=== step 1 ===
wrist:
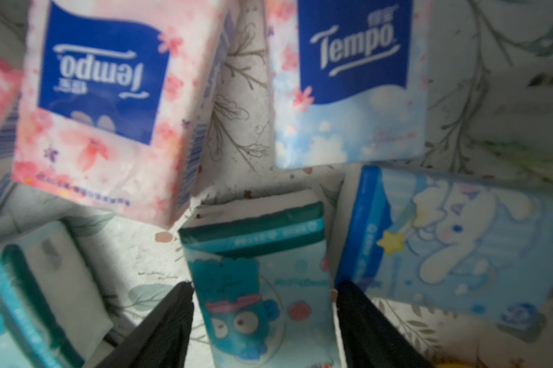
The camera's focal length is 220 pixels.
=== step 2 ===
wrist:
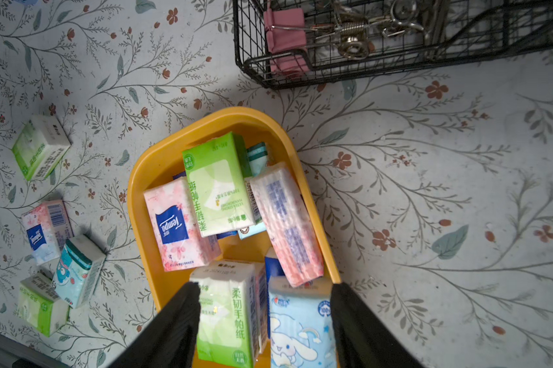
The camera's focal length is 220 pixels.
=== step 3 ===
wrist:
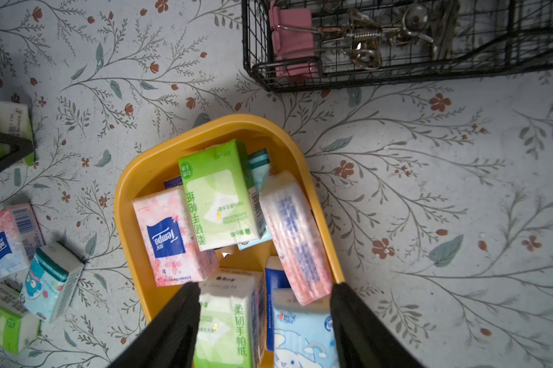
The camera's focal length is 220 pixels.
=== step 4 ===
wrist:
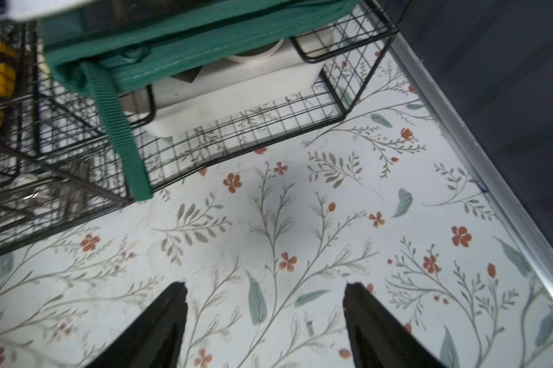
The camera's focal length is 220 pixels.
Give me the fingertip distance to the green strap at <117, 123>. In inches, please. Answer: 4.3 inches
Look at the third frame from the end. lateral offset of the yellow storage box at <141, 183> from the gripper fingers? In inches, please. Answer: 4.9 inches left
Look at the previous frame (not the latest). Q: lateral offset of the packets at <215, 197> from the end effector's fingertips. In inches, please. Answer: 1.6 inches left
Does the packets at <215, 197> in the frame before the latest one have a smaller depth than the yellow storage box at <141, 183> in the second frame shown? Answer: Yes
